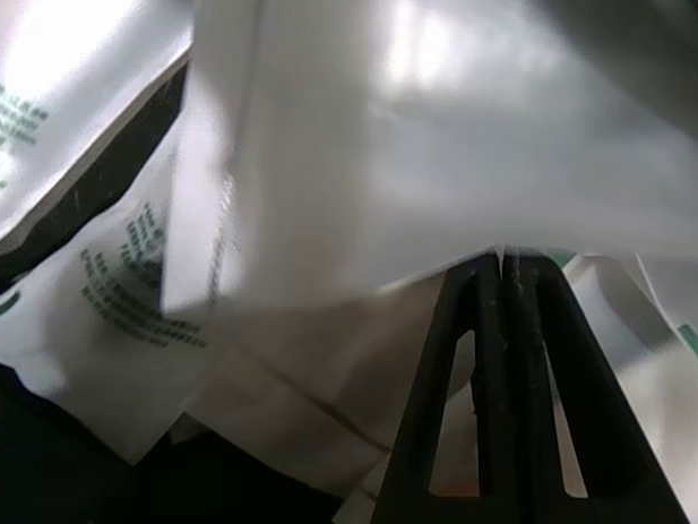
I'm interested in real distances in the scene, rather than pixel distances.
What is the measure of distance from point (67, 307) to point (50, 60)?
0.037 metres

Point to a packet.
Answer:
(440, 117)

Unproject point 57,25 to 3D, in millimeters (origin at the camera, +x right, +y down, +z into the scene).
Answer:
(-41, -34, 114)

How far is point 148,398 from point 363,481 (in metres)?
0.042

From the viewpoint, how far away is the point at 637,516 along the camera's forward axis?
75 mm

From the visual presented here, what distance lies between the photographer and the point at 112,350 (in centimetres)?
12.4

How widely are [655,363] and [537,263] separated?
3.1cm

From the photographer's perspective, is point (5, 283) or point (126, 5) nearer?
point (126, 5)

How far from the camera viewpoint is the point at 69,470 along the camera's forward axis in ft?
0.400

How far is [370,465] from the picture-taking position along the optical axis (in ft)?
0.454

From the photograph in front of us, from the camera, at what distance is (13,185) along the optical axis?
12.3 centimetres

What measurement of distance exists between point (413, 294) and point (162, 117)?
0.170ft

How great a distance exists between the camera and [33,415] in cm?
12.6

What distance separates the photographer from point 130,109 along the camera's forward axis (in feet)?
0.412

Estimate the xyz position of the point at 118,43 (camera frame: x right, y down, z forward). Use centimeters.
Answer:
(-3.4, -3.3, 11.8)

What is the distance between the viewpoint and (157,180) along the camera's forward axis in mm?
122
